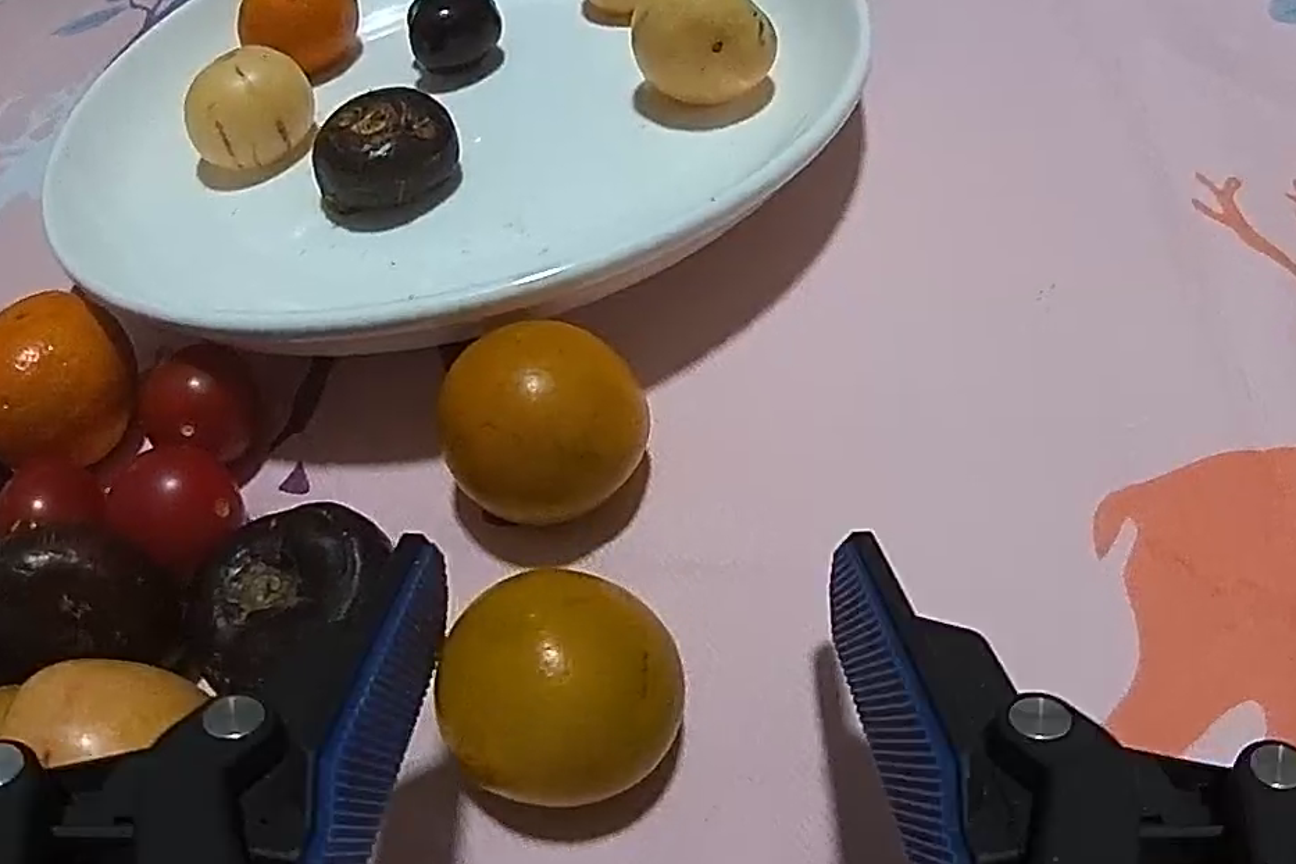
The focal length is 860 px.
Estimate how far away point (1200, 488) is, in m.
0.15
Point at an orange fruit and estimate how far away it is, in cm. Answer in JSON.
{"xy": [539, 414], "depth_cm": 14.4}
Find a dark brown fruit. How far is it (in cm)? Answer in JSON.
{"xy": [385, 150], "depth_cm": 21.1}
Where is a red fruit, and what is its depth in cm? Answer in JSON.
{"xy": [200, 395], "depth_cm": 16.5}
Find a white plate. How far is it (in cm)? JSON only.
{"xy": [578, 195], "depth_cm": 22.2}
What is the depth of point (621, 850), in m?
0.12
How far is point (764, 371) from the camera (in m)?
0.19
